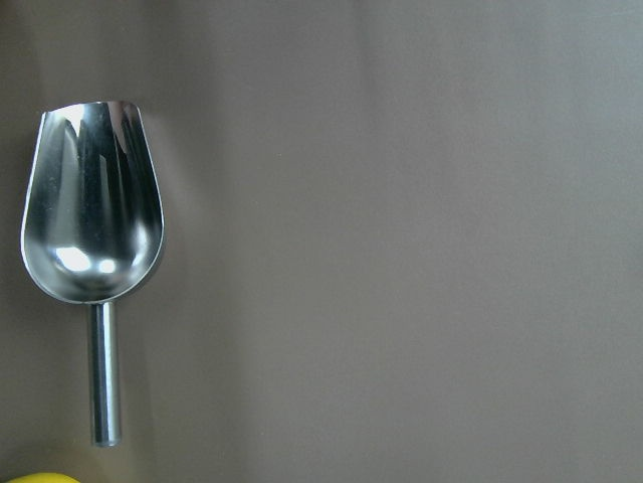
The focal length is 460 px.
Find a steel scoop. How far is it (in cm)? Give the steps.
Location: (93, 201)
Opposite edges: (23, 261), (144, 278)
Size in the image = sqrt((144 - 23)**2 + (278 - 261)**2) = 122 px
Physical size ~ 8.1 cm
Depth = focal length * physical size / size in the image = 460 * 8.1 / 122 = 30.5 cm
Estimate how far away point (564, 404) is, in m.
0.358
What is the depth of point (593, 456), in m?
0.360
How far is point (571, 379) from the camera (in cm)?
35.7
